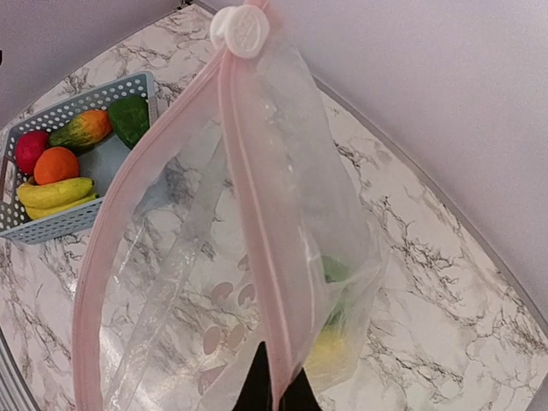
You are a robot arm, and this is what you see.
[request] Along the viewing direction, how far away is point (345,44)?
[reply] 41.3 cm
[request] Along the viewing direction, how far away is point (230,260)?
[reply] 37.6 cm
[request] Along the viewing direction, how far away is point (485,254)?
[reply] 38.1 cm
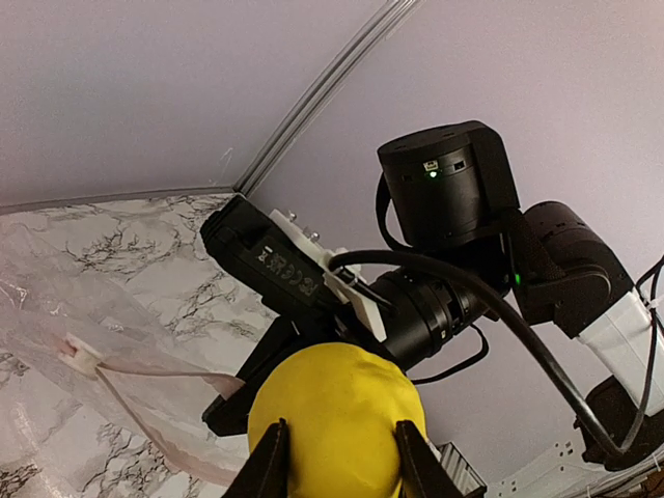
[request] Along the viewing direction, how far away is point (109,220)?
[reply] 45.2 cm
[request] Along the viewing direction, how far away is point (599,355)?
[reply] 20.3 cm
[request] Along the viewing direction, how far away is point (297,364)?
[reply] 10.6 cm
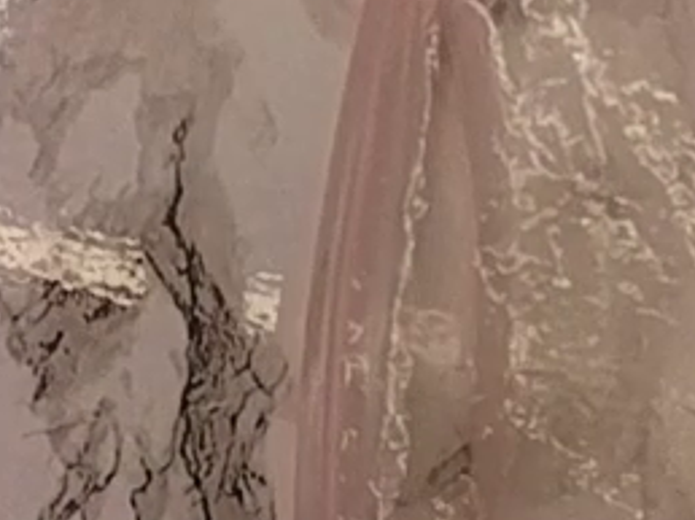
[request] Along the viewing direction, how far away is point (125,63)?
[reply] 16.0 cm
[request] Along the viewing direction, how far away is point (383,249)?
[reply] 16.7 cm
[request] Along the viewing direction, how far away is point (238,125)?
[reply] 16.3 cm
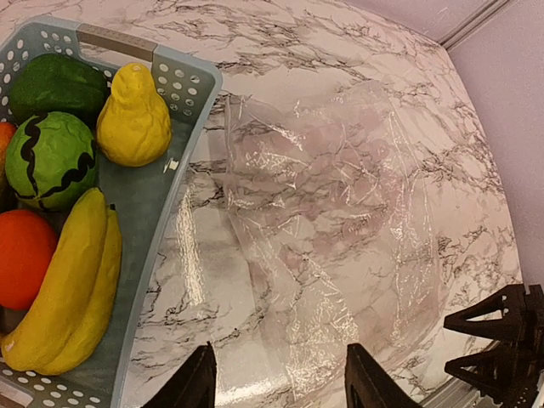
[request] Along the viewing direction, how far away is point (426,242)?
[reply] 36.7 cm
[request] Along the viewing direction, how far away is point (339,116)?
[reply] 36.2 cm
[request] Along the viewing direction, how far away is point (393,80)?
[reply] 44.2 cm
